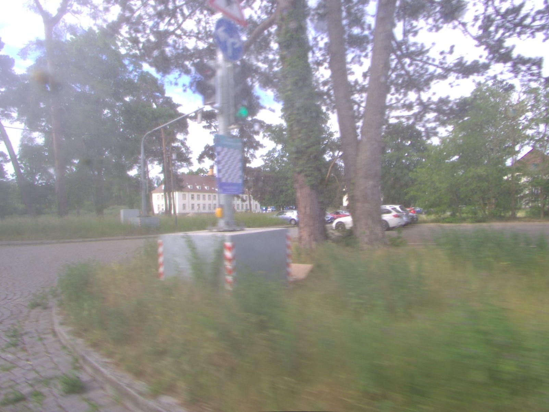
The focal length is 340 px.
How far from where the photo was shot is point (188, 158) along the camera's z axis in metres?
73.8

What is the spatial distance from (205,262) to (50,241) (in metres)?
18.9

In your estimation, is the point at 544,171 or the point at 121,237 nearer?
the point at 121,237

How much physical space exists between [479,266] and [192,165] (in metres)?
73.5

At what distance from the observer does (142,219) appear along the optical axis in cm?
2267

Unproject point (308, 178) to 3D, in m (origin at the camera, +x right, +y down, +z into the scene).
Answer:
(0.78, -0.62, 7.71)

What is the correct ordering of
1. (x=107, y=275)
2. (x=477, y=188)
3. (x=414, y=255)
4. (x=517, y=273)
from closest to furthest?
(x=517, y=273) → (x=107, y=275) → (x=414, y=255) → (x=477, y=188)

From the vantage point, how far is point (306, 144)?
7.66 m

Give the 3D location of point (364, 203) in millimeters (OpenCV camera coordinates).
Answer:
(2130, -70, 7862)

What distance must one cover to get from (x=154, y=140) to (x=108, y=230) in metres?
41.9

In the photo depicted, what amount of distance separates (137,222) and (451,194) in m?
24.0

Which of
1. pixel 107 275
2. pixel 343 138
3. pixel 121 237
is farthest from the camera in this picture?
pixel 121 237

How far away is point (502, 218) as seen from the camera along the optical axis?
25677 mm

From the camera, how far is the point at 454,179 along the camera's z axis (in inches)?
997

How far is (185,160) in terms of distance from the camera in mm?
74703

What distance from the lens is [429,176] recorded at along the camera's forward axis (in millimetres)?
28707

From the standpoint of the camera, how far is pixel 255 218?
29.3 meters

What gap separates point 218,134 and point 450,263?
405 cm

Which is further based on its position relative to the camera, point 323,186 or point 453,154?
point 453,154

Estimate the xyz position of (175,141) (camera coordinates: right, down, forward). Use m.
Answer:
(-16.76, -10.49, 59.07)

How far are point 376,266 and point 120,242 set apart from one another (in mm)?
15723

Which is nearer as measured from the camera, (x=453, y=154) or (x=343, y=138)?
(x=343, y=138)

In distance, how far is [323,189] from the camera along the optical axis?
25.6 feet
